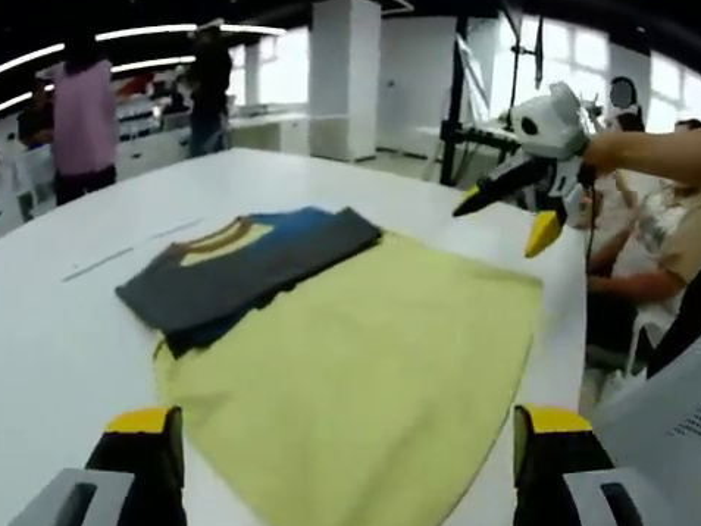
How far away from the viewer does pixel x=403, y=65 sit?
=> about 428.2 cm
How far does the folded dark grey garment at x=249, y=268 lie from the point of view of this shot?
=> about 34.2 cm
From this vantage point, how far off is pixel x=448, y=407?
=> about 20.0 cm
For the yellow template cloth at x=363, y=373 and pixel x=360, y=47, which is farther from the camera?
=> pixel x=360, y=47
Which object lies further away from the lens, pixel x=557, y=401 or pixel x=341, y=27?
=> pixel x=341, y=27
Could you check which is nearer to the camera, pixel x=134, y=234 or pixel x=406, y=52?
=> pixel x=134, y=234
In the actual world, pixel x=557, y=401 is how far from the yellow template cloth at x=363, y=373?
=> about 16.6 cm
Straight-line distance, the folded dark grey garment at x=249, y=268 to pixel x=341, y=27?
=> about 460.2 cm
